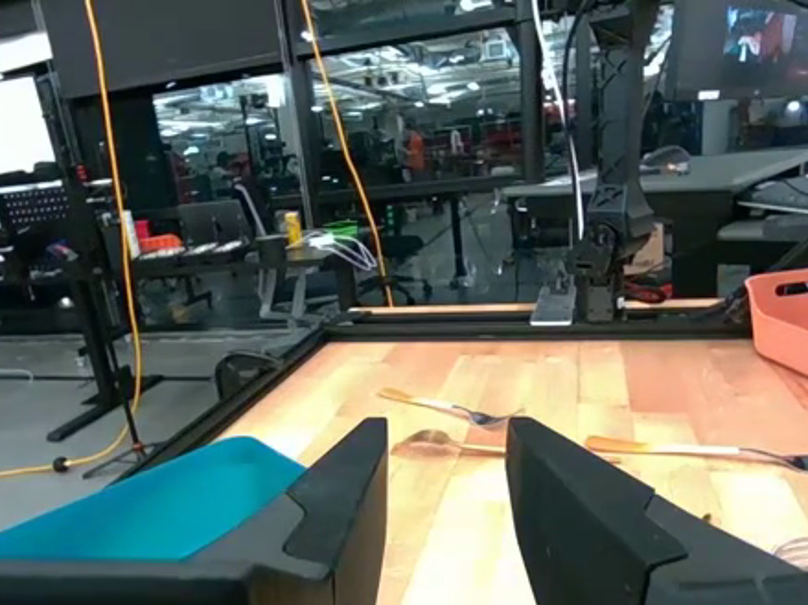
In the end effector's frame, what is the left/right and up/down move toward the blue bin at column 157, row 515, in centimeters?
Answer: left by 17.6 centimeters, then down by 20.6 centimeters
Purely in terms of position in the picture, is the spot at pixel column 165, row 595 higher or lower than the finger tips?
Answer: lower
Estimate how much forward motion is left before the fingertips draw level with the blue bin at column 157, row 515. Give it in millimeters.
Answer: 253 millimeters
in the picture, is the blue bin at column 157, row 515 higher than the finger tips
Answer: no
